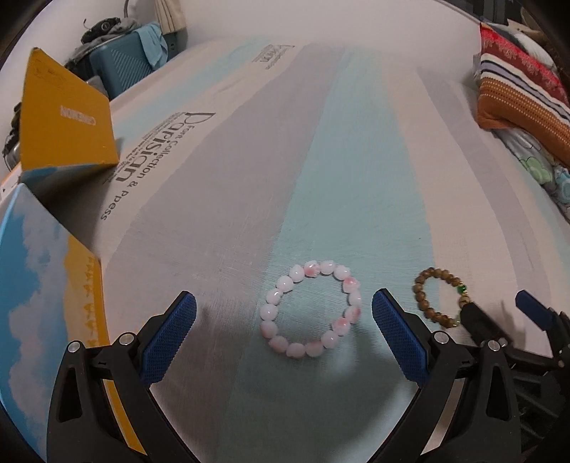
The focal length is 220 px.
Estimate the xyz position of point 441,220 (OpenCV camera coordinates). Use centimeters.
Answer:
(17.5, -1.5, 19.6)

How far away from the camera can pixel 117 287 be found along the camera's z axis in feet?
0.49

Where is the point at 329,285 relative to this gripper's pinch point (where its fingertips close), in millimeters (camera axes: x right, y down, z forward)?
(34, 3, 26)

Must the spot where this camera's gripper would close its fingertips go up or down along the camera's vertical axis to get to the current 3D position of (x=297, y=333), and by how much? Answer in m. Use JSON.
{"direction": "down", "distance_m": 0.032}

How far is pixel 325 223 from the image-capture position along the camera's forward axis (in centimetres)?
19.0

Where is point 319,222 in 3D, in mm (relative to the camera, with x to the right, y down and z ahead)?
(32, -11, 191)

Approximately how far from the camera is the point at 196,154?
25.3cm

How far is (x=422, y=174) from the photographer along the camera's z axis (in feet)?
0.79

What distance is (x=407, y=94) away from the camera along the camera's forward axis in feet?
1.39

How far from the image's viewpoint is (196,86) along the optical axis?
16.86 inches

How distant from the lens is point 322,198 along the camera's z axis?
208 millimetres

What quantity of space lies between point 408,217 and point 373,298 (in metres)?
0.12

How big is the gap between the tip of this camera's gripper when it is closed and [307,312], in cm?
3.0

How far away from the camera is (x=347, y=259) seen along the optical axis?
0.17 metres

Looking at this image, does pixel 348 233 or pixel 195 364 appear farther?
pixel 348 233

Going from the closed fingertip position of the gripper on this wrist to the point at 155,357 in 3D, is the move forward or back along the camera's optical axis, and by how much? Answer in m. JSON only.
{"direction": "back", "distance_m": 0.066}

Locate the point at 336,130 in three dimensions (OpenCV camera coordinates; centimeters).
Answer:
(7.8, -15.4, 29.1)

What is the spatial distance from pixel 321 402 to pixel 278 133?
0.30 m

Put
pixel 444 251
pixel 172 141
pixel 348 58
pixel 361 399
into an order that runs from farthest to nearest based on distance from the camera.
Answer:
1. pixel 348 58
2. pixel 172 141
3. pixel 444 251
4. pixel 361 399

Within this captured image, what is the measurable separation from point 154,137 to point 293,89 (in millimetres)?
292

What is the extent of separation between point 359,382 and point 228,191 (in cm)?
20.3

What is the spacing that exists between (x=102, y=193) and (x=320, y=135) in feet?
1.02

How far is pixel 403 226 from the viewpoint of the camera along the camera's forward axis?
0.19 m

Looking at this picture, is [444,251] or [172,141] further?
[172,141]

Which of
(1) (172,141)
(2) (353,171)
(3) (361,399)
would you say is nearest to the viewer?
(3) (361,399)

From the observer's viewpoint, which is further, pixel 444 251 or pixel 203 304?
pixel 444 251

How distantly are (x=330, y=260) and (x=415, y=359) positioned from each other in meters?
0.10
